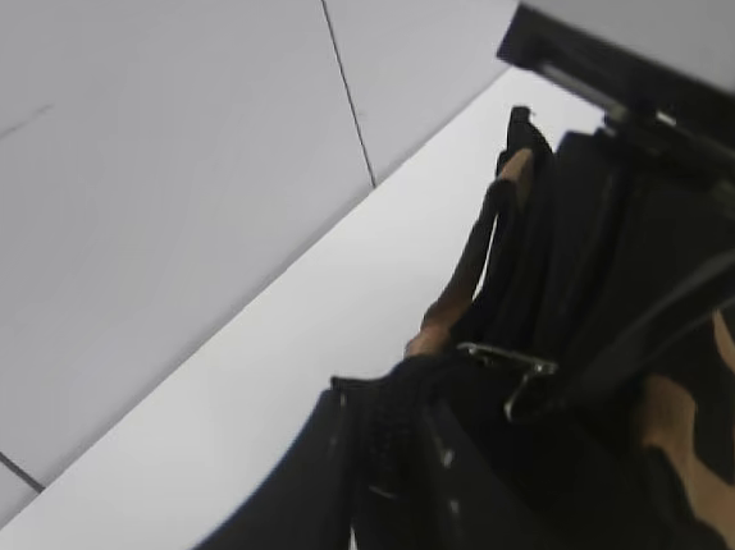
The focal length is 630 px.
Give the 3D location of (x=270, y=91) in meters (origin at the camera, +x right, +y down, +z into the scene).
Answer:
(-0.072, -0.137, 0.470)

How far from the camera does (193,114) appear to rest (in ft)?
1.402

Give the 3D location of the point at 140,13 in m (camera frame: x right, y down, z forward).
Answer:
(-0.134, -0.154, 0.373)

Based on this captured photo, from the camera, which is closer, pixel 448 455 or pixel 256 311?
pixel 448 455

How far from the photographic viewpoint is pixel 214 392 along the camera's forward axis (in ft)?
1.546

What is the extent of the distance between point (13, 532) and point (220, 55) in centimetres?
34.7

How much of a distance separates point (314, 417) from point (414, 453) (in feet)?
0.057

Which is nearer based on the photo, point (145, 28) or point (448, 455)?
point (448, 455)

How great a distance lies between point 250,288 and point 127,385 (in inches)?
4.81

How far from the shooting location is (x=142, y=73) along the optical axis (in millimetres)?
388

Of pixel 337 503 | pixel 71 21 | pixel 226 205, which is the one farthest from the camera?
pixel 226 205

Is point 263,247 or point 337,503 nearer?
point 337,503

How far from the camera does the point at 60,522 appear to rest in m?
0.420

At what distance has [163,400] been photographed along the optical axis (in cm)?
47.3

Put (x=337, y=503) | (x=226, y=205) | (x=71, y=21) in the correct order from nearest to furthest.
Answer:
(x=337, y=503) → (x=71, y=21) → (x=226, y=205)

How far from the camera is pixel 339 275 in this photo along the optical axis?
0.527 metres

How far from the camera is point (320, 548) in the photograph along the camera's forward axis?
7.1 cm

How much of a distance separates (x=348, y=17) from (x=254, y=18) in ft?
0.323

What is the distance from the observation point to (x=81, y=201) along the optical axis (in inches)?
15.34

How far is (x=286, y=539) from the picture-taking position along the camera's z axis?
72 mm

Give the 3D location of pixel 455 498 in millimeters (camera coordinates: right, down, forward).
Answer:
(11, 29, 81)

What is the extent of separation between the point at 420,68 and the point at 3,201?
38.2 cm

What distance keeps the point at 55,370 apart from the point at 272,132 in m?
0.228
